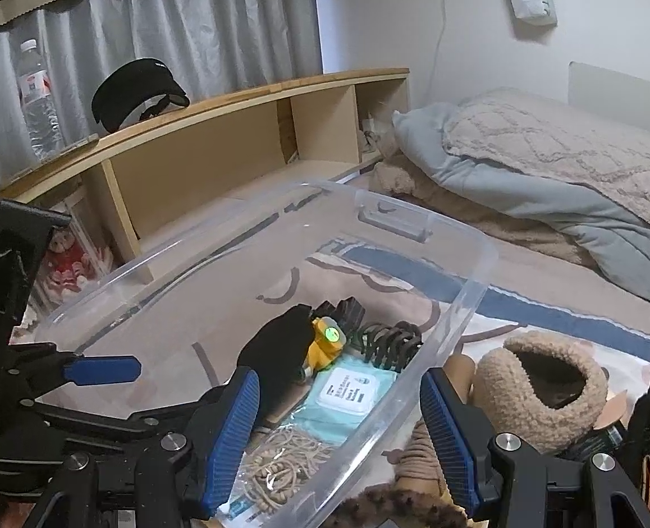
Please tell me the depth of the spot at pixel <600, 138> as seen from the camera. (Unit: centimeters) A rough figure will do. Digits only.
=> 55
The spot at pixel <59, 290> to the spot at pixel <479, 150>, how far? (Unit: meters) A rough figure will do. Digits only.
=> 0.90
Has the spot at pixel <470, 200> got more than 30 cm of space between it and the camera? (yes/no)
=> yes
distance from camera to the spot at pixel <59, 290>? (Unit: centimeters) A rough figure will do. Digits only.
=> 52
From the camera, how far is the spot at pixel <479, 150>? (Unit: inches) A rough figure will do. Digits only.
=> 26
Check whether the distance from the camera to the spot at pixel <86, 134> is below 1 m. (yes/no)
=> yes
